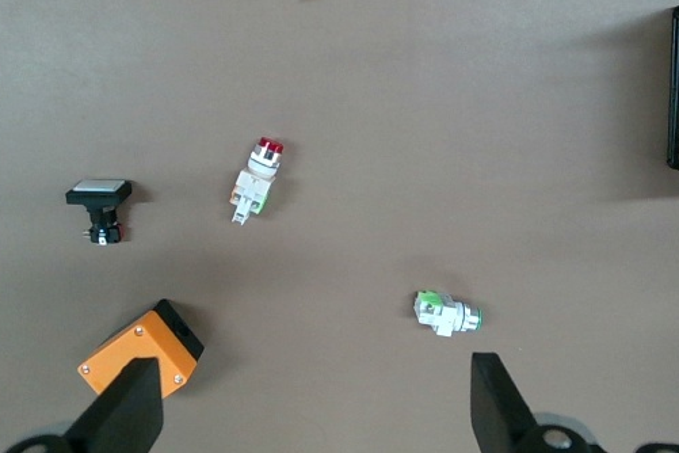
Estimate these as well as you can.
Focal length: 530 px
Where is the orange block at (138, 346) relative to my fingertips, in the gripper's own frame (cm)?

In the end effector's own frame, reaching the orange block at (138, 346) takes a move of 18.8 centimeters to the left, 13.0 centimeters down and 30.9 centimeters forward.

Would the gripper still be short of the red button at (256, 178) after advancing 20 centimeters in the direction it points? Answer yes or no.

Yes.

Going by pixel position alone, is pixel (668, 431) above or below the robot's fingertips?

In the picture, pixel (668, 431) is below the robot's fingertips.

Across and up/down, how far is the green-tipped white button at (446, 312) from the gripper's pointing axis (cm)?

Go 10.1 centimeters to the right and 10.8 centimeters down.

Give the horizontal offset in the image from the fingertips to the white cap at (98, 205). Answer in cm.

From here, 22.9 centimeters to the left.

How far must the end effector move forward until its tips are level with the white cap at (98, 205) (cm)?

32.8 centimeters forward.

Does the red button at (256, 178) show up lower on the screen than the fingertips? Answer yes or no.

No.

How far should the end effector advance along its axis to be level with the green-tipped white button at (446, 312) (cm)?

Looks like 33.8 centimeters.

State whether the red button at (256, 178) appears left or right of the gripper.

Left, I think.

